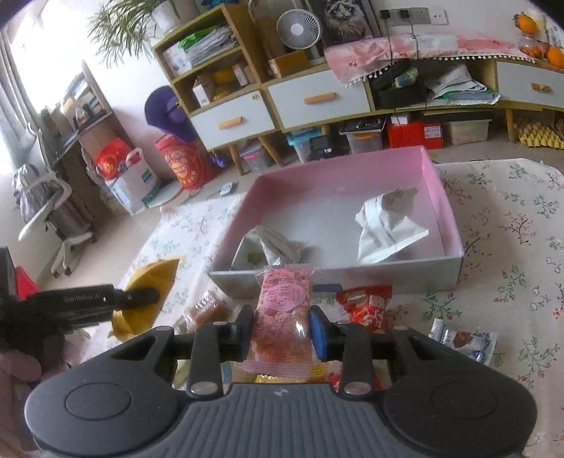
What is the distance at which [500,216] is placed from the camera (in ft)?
0.742

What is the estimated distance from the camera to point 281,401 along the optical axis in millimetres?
52

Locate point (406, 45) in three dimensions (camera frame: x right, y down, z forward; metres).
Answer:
(0.429, -0.709, 0.629)

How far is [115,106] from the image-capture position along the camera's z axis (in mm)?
1290

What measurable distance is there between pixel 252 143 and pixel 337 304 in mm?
1058

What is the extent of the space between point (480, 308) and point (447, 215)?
0.301 feet

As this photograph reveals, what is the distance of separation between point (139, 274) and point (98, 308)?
0.243ft

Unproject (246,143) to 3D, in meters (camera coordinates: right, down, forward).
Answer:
(-0.171, -0.490, 1.142)

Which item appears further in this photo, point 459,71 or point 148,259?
point 459,71

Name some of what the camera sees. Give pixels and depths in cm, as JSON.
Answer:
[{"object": "red packet", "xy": [367, 307], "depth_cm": 19.3}, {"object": "pink box", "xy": [335, 278], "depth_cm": 22.1}, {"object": "pink snack packet", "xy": [284, 314], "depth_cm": 12.9}]

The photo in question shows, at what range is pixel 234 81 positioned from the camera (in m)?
0.997

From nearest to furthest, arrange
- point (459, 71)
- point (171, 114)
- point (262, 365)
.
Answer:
1. point (262, 365)
2. point (459, 71)
3. point (171, 114)

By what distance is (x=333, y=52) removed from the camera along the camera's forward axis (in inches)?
29.37

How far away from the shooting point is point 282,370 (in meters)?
0.119

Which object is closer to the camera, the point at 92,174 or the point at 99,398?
the point at 99,398

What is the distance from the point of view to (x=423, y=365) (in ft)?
0.201

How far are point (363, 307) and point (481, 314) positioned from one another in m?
0.111

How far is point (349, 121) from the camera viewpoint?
3.122 feet
